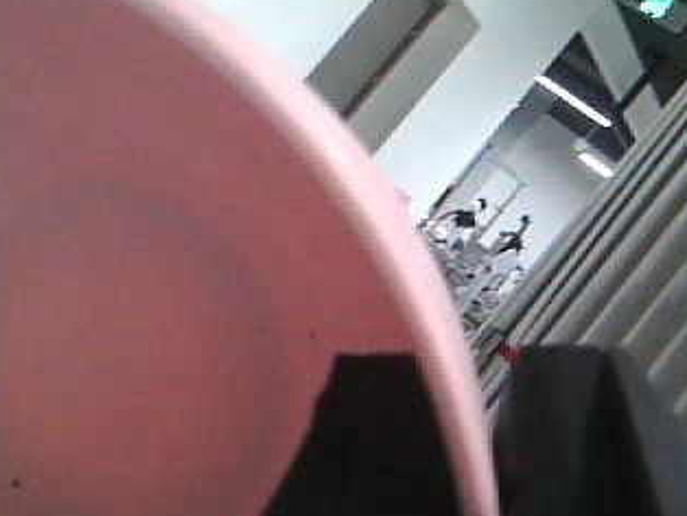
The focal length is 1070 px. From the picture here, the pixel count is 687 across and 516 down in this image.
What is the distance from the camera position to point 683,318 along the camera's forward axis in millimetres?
3724

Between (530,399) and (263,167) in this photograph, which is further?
(263,167)

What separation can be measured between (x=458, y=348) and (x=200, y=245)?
2.46 inches

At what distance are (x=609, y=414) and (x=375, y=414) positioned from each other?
2.3 cm

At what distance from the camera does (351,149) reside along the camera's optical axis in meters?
0.114

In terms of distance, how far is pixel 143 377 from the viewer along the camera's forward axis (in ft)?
0.562

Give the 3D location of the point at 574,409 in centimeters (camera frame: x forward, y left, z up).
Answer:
(10.5, -2.2, -1.5)

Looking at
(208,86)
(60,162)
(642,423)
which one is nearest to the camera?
(642,423)

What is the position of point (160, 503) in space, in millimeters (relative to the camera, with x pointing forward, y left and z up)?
(174, 27, -37)

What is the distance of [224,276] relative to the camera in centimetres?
16.2

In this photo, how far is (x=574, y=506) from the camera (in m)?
0.095

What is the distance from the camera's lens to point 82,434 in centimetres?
17.5

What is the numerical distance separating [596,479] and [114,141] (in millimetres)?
86

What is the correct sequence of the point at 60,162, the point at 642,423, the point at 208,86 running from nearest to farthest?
the point at 642,423, the point at 208,86, the point at 60,162

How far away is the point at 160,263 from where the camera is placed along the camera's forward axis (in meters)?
0.165

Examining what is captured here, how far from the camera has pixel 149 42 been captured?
129 millimetres

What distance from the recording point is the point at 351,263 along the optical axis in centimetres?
14.2

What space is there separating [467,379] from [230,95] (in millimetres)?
49

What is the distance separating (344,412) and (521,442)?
1.9cm

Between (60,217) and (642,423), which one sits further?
(60,217)

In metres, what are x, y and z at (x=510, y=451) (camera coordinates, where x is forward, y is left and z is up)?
(0.101, -0.016, -0.018)

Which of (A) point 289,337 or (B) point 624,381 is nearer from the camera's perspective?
(B) point 624,381
